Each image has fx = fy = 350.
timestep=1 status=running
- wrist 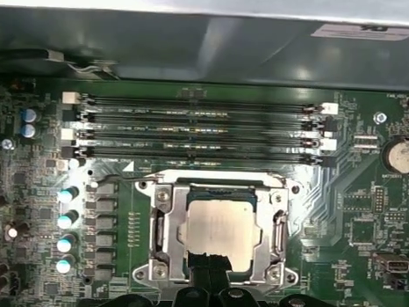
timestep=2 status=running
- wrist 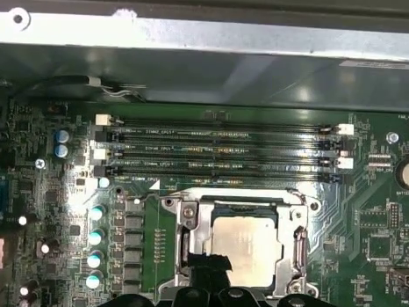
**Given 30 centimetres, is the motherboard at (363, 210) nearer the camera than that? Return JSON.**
{"result": true}

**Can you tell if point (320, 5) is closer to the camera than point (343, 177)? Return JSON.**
{"result": true}

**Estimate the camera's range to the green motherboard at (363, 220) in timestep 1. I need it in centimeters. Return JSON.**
{"result_cm": 22.8}

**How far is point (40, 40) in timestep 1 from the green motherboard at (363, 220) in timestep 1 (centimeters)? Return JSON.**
{"result_cm": 21.2}

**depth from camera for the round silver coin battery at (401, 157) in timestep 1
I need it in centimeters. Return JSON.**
{"result_cm": 22.1}

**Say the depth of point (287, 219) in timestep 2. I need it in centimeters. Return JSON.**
{"result_cm": 22.5}

